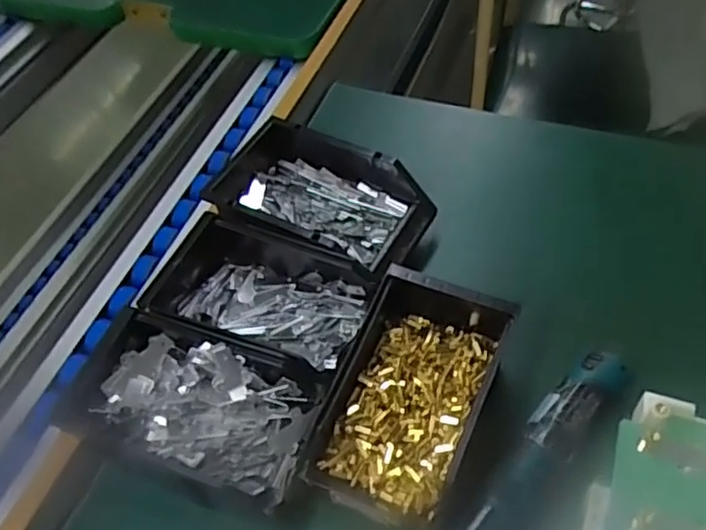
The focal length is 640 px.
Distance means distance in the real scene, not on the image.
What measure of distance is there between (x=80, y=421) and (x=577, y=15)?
6.416 ft

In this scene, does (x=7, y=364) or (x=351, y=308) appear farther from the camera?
(x=7, y=364)

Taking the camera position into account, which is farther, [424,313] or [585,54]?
[585,54]

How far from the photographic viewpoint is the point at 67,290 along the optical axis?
1086mm

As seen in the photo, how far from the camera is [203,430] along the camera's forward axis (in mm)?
469

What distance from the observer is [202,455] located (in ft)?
1.492

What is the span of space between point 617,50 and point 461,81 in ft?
2.981

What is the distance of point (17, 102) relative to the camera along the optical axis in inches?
34.58

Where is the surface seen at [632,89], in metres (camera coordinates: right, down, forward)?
(0.852, -0.535, 1.962)

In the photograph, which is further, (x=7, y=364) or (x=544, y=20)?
(x=544, y=20)

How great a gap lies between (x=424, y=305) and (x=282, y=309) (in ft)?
0.388

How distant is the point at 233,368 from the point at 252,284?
0.101 m

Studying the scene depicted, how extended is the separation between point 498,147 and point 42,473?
550mm

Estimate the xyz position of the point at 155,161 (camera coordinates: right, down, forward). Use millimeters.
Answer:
(-370, -193, 1205)

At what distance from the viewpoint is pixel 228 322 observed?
0.534 m

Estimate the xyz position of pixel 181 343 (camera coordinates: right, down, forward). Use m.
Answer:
(-0.135, 0.062, 0.507)

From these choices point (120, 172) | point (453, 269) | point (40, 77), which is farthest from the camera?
point (120, 172)

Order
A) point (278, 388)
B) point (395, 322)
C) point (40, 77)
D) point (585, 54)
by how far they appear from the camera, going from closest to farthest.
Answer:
point (278, 388)
point (395, 322)
point (40, 77)
point (585, 54)

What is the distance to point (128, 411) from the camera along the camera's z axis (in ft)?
1.529

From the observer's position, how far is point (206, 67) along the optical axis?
4.283 ft

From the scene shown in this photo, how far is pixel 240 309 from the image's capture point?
545 mm

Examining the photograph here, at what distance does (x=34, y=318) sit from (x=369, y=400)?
778 mm

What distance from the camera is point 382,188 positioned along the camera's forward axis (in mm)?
608
